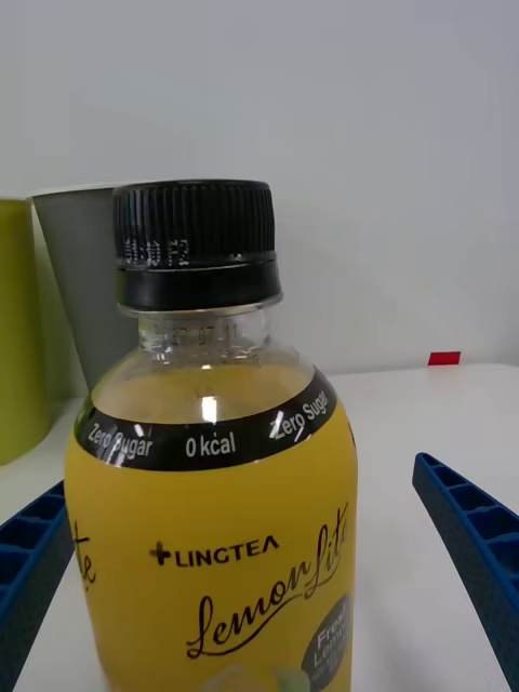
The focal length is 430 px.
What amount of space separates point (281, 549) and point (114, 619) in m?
0.03

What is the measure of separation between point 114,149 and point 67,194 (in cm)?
16.7

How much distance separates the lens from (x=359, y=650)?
0.20m

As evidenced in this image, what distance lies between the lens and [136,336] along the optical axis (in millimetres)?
333

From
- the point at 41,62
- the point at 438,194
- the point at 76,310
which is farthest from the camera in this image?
the point at 438,194

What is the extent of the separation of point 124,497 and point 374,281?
1.623ft

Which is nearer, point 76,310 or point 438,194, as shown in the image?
point 76,310

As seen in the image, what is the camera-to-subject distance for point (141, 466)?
0.07 meters

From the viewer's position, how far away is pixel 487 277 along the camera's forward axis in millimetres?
541

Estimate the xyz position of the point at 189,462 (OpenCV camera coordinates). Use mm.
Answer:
(-11, 18, 67)

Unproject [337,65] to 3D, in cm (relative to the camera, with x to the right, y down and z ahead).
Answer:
(8.2, -29.1, 43.4)

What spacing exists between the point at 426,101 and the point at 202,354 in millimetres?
506

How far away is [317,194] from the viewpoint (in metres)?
0.48

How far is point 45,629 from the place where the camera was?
0.22 meters

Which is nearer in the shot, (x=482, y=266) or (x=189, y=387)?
(x=189, y=387)

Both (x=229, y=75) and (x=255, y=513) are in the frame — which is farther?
(x=229, y=75)

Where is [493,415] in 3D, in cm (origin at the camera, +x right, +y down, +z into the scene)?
(24.0, 7.0, 42.9)

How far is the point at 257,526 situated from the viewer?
67 mm

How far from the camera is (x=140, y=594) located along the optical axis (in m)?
0.07

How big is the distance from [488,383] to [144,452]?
0.53 metres

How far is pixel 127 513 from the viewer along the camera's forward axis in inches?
2.65

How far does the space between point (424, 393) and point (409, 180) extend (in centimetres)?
24.7

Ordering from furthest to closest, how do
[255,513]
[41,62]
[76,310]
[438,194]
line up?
[438,194], [41,62], [76,310], [255,513]
